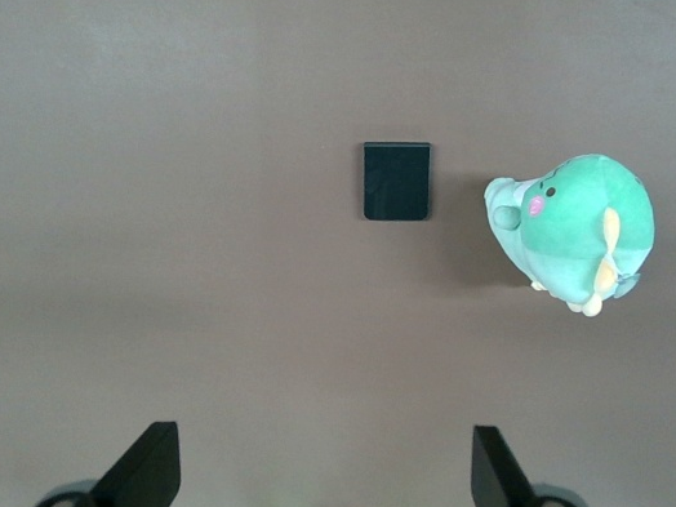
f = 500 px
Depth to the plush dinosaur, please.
389 mm
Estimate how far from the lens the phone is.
559 mm
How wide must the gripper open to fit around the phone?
75 mm
